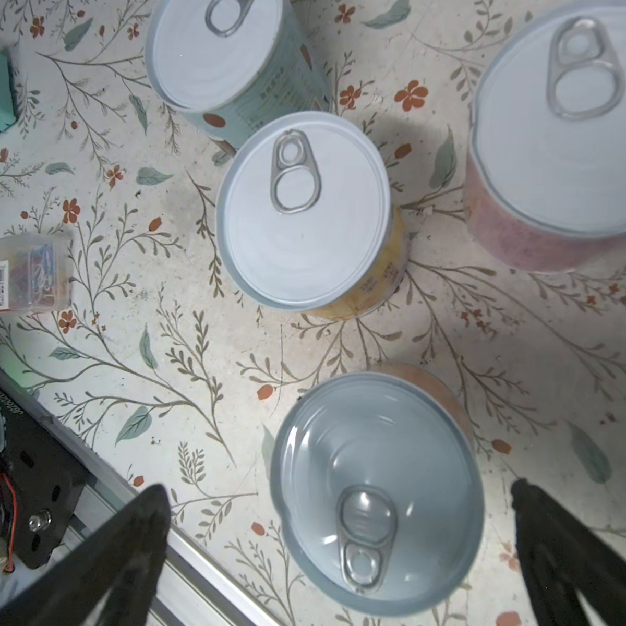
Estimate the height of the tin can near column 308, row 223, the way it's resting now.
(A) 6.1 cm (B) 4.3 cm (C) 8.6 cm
(A)
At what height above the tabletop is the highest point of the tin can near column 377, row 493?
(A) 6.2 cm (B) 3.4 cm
(A)
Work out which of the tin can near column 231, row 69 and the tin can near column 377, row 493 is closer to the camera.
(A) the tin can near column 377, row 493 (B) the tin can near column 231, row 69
(A)
